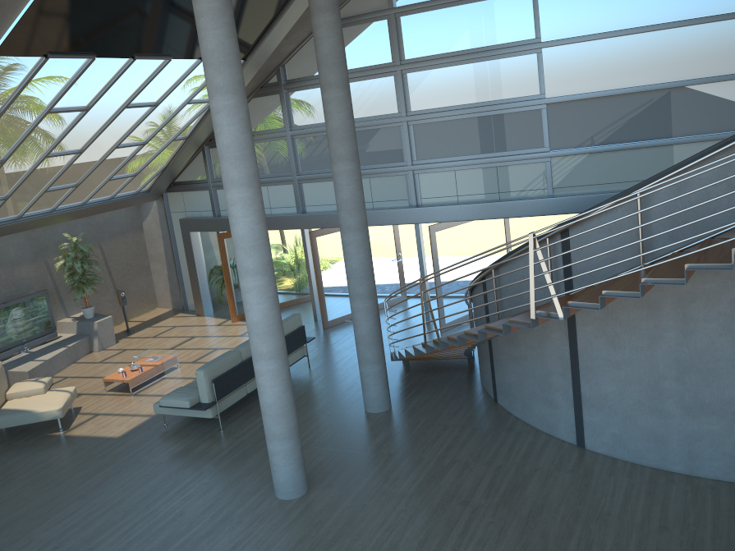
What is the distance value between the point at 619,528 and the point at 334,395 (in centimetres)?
504

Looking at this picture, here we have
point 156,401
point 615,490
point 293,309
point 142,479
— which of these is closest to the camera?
point 615,490

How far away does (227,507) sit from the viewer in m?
8.08

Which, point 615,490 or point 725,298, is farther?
point 615,490

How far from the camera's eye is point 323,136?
13949 mm

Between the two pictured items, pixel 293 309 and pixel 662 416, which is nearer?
pixel 662 416

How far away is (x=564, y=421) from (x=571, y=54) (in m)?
6.26

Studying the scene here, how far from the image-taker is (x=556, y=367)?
8402 millimetres

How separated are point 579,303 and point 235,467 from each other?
15.7 ft

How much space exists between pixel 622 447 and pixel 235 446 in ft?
15.8

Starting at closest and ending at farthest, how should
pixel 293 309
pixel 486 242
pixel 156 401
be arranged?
pixel 156 401 < pixel 486 242 < pixel 293 309

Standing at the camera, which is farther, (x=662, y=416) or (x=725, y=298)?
(x=662, y=416)

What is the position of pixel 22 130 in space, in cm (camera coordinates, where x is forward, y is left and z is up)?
(1033, 492, 207)

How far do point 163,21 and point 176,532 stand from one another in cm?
656

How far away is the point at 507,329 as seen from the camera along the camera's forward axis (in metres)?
7.13

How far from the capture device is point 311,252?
1408 cm

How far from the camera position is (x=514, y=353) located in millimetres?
9087

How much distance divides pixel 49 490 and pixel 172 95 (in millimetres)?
6594

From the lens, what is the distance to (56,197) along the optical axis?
13441 mm

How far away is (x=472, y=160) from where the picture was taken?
12.7 meters

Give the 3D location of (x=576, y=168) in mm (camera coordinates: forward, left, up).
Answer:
(12144, -3482, 1783)

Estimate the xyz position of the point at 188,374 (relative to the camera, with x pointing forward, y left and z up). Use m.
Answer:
(12.79, 3.14, -1.73)

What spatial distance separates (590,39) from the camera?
37.8 ft
